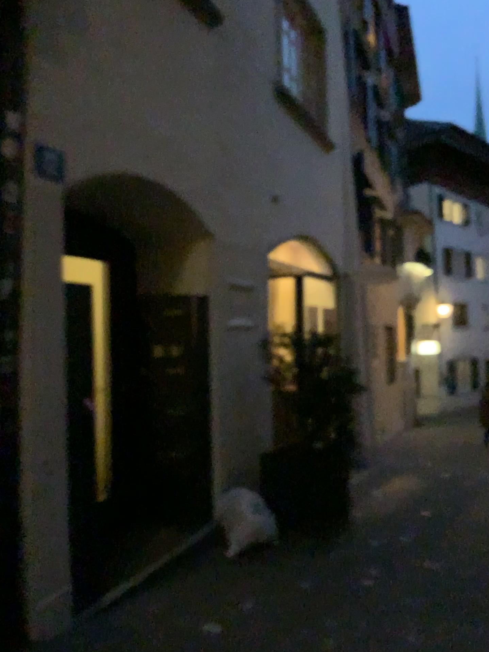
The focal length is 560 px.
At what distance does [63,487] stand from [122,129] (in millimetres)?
1909

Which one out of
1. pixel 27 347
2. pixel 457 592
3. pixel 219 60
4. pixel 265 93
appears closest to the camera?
pixel 27 347

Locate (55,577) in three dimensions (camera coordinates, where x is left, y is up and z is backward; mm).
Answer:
(866, -1155, -2595)

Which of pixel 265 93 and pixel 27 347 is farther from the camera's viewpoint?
pixel 265 93

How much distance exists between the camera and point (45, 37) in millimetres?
2611

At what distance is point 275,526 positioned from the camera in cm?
410

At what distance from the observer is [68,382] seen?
8.88 feet

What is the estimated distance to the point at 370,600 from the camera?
3.10 metres

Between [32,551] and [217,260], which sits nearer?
[32,551]

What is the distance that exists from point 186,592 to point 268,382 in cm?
193

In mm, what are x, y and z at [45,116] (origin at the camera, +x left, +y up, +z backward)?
(919, 967, -2586)

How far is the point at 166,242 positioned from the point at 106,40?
1.57 meters

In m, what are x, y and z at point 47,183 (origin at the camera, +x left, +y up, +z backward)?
(0.91, 0.66, -2.59)

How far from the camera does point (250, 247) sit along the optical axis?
463 centimetres

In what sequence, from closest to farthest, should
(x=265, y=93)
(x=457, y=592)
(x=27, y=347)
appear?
1. (x=27, y=347)
2. (x=457, y=592)
3. (x=265, y=93)

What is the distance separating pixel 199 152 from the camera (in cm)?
389

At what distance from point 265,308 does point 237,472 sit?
135 centimetres

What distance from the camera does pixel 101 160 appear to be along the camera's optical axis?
294cm

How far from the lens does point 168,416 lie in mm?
4117

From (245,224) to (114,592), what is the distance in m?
2.82

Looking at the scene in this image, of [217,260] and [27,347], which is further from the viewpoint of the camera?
[217,260]

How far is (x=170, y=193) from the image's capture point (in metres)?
3.63

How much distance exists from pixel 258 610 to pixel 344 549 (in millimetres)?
1174
